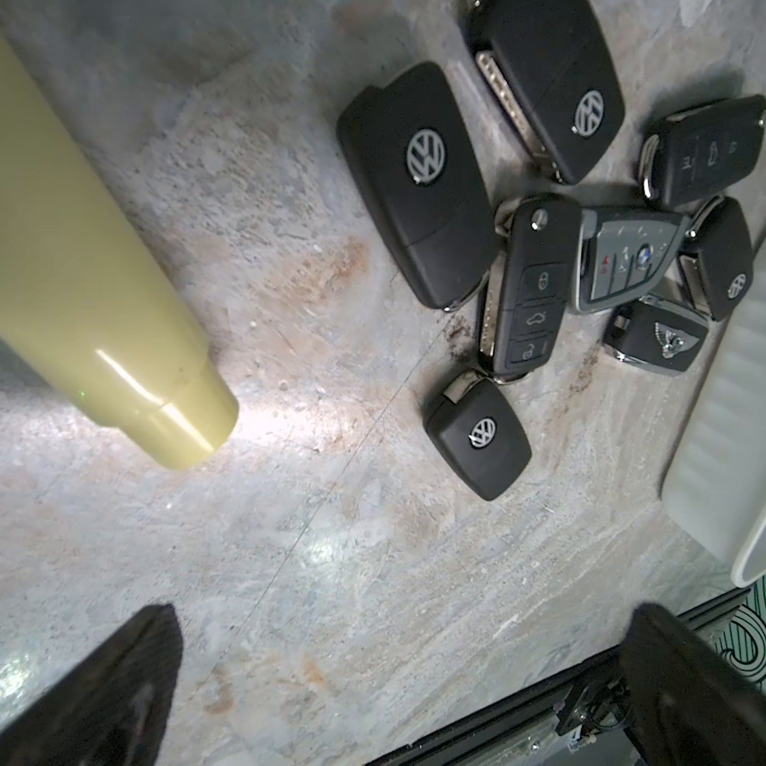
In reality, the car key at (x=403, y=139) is 0.03 m wide.
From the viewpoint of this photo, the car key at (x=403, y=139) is 0.12 m away.
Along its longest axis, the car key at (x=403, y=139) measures 0.06 m.
